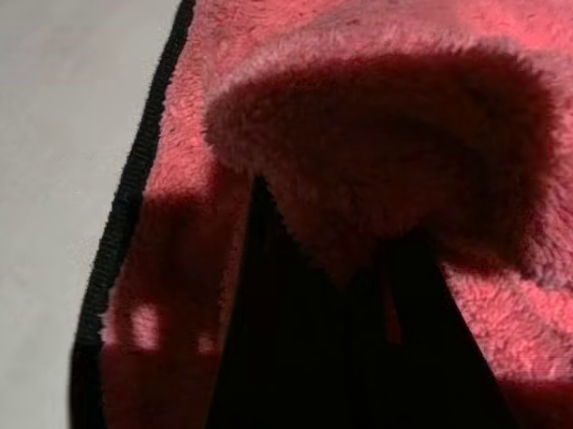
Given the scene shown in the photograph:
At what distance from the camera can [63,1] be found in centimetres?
15.7

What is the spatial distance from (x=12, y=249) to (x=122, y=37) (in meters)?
0.061

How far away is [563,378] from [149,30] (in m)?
0.128

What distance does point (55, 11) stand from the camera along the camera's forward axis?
0.157 metres

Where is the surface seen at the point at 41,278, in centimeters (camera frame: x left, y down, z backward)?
(6.1, 1.6, -15.0)

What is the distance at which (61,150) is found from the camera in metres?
0.152

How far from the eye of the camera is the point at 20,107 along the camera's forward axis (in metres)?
0.154

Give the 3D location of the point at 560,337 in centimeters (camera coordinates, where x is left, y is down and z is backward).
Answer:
(-5.5, 2.5, -12.3)

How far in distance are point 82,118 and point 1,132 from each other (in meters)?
0.022

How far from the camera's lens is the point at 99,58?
0.510 ft

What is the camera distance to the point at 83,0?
0.157 m

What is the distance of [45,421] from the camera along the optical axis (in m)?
0.147

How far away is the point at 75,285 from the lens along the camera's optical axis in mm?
148

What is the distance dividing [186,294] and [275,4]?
0.063 meters
